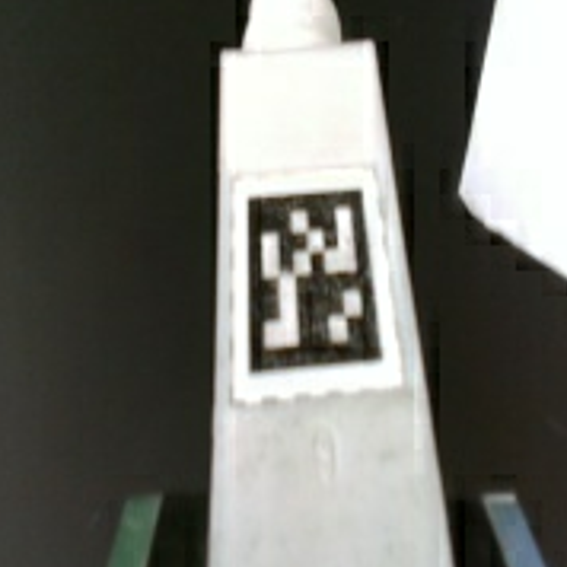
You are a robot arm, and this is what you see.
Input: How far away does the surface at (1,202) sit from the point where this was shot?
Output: 0.167 m
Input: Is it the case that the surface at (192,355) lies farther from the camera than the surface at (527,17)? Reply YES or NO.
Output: NO
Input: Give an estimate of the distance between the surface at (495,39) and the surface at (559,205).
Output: 0.048 m
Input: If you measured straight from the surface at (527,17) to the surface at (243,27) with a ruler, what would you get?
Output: 0.112 m
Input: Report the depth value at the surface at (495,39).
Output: 0.193 m
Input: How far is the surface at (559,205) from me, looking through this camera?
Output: 0.167 m
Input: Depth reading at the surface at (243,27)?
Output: 0.196 m
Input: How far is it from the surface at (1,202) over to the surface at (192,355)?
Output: 0.073 m
